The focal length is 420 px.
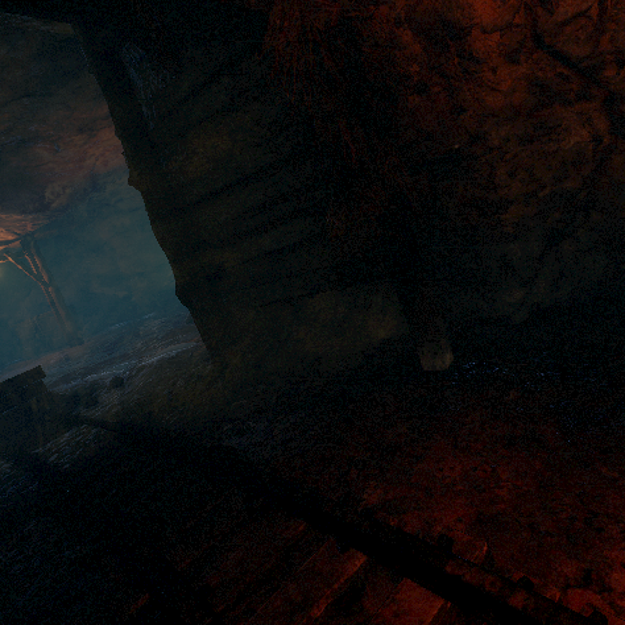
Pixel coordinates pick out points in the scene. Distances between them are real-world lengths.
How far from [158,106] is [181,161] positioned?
24.0 inches

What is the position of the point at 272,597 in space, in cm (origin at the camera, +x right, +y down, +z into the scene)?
(-17, 121, 178)

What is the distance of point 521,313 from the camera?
12.7ft

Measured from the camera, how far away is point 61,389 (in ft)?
25.5

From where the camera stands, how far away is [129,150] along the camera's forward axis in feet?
14.9

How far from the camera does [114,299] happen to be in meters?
22.6

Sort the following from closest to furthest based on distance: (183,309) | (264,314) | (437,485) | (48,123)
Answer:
(437,485) → (264,314) → (48,123) → (183,309)

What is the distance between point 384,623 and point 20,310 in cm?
2676

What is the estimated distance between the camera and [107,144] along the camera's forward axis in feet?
33.9

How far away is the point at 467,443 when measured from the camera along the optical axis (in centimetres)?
238

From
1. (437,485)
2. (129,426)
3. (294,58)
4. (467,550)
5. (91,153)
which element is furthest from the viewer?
(91,153)

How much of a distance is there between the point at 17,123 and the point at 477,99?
316 inches

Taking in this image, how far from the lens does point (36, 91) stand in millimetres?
6724

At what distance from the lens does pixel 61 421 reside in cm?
585

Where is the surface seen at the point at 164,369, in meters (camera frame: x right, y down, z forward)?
(-2.29, 0.89, 6.46)

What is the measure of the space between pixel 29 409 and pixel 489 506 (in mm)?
6652

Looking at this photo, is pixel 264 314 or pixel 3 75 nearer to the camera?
pixel 264 314

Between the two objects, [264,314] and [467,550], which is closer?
[467,550]

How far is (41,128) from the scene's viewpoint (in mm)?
8007

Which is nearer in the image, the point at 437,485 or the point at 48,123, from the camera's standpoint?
the point at 437,485

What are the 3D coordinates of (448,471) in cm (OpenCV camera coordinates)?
(71, 83, 222)

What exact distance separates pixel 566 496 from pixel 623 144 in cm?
256

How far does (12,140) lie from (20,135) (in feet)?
0.90
